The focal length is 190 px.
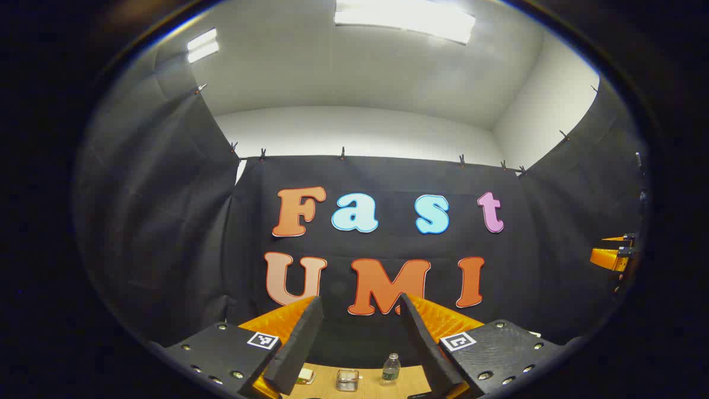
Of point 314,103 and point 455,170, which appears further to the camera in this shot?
point 314,103

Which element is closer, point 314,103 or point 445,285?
point 445,285

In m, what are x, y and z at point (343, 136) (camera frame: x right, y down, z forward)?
(-0.131, -0.858, 2.156)

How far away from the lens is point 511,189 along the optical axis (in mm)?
991

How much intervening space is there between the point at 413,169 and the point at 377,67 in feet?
5.932

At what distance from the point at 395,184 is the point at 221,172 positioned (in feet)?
3.489

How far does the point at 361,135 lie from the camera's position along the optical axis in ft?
7.096

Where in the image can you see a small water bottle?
[391,367]

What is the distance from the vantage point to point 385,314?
69.2 cm

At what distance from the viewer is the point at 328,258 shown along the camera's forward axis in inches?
33.17

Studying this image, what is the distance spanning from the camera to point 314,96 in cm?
237.2

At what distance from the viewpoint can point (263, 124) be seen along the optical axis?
92.01 inches

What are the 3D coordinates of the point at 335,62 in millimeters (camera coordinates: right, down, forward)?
(-255, -1948, 1783)

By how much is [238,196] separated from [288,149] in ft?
4.077

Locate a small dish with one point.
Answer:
(306, 375)

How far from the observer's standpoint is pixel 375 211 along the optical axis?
938mm

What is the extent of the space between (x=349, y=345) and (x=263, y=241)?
0.743 m

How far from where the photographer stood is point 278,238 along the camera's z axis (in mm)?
908

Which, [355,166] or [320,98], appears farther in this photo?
[320,98]

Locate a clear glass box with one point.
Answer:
(347, 380)
